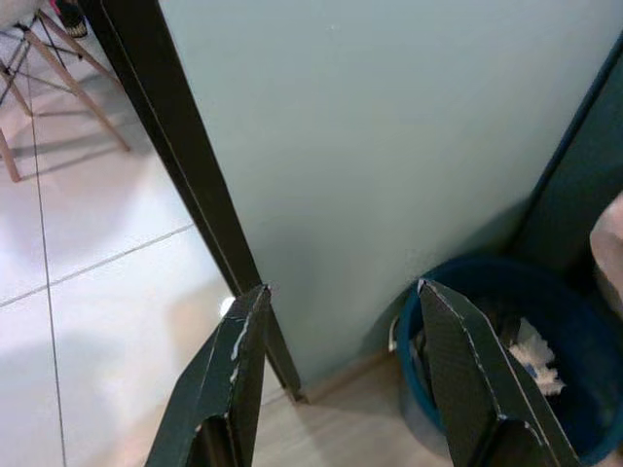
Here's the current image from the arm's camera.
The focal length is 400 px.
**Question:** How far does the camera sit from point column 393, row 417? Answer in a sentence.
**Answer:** The z-distance from the camera to point column 393, row 417 is 777mm.

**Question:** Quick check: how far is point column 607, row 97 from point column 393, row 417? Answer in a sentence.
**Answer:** The actual distance between point column 607, row 97 and point column 393, row 417 is close to 633mm.

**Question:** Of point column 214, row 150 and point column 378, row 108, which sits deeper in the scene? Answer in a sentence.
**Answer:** Of point column 214, row 150 and point column 378, row 108, the one farther from the camera is point column 378, row 108.

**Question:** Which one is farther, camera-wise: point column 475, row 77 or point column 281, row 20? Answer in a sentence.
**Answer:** Ranking point column 475, row 77 and point column 281, row 20 by depth, the farther comes out as point column 475, row 77.

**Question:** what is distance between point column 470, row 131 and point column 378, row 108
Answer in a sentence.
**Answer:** The straight-line distance between point column 470, row 131 and point column 378, row 108 is 142mm.

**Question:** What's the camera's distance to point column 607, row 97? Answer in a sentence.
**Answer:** In camera coordinates, point column 607, row 97 has a depth of 449mm.

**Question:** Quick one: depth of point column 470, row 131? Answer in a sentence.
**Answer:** From the lens, point column 470, row 131 is about 401mm away.

